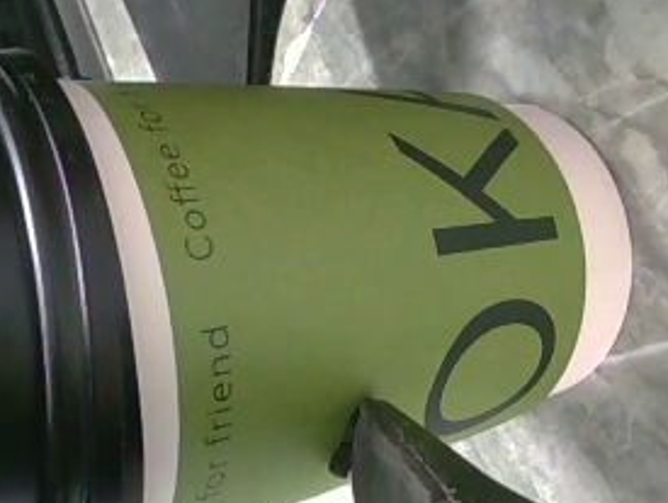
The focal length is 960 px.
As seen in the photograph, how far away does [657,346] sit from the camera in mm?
179

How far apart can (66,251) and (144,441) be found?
2.7 cm

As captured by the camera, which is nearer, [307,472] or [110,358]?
[110,358]

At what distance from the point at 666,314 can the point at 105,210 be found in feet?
0.341

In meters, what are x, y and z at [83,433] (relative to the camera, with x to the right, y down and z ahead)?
(-0.031, 0.023, 0.116)

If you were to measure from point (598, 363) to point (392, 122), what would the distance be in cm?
6.6

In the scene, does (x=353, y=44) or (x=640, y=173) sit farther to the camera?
(x=353, y=44)

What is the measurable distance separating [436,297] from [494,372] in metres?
0.023

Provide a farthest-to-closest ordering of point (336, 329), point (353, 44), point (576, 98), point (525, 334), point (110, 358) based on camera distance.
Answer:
point (353, 44) → point (576, 98) → point (525, 334) → point (336, 329) → point (110, 358)

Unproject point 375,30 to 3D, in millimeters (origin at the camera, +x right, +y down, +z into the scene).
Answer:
(9, -54, 241)

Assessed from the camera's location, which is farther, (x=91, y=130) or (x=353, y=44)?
(x=353, y=44)

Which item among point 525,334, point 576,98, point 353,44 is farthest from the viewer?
point 353,44

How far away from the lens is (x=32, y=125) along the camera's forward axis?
0.124m

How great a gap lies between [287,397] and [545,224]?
58mm

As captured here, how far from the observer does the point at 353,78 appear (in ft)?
0.823

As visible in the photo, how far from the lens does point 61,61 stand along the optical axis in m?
0.455

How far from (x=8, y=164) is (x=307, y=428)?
0.187ft

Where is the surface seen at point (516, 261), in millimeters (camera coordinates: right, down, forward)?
(29, 2, 162)

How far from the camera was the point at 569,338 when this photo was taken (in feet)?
0.574

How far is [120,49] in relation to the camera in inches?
15.52

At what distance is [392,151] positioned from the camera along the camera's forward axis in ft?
0.506

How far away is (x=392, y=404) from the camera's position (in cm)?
14.5

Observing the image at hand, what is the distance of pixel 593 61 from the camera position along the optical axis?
0.185 metres
